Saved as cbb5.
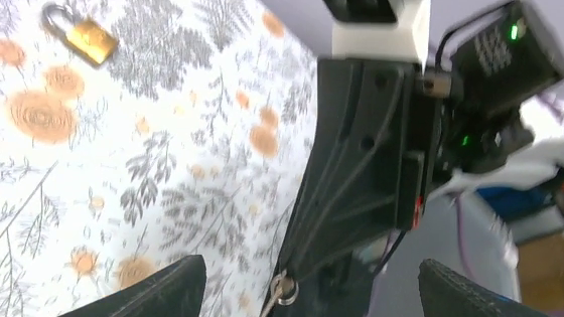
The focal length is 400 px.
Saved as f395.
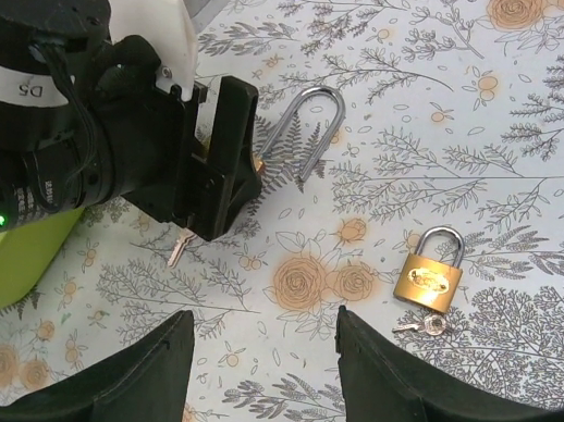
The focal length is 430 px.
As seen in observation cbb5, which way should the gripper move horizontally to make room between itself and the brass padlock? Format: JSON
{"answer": "right"}
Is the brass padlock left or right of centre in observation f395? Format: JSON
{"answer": "right"}
